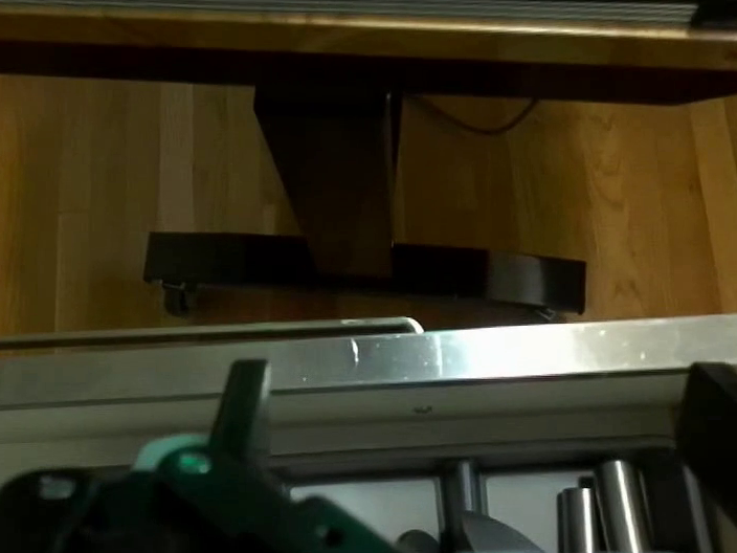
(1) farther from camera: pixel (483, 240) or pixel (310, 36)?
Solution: Pixel (483, 240)
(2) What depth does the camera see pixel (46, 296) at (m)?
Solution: 1.219 m
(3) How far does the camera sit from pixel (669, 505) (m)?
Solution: 0.384 m
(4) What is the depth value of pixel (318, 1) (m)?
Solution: 0.436 m
